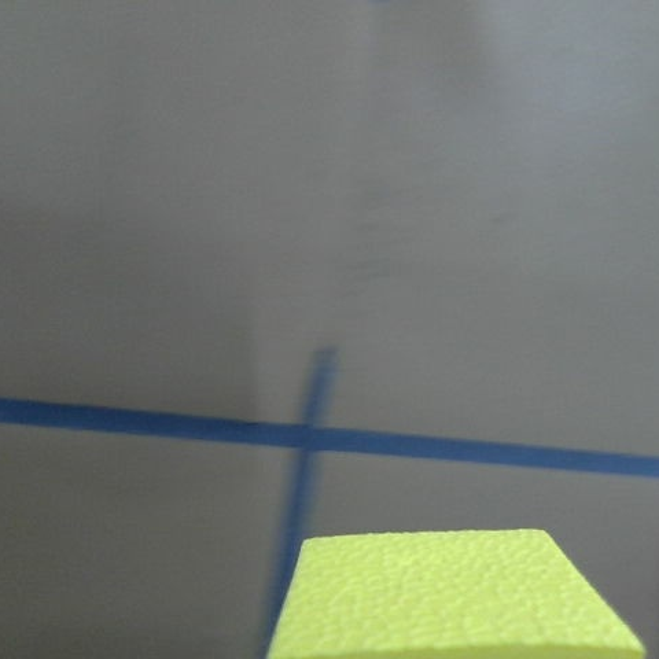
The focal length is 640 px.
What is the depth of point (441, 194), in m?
0.297
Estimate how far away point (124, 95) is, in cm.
27.2
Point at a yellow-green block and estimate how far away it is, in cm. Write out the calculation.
Position in the image: (446, 593)
Opposite edges: (288, 594), (597, 594)
Size in pixels = 597 - 288 = 309 px
Physical size ~ 4.4 cm
Depth = focal length * physical size / size in pixels = 640 * 4.4 / 309 = 9.1 cm
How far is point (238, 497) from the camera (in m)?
0.265
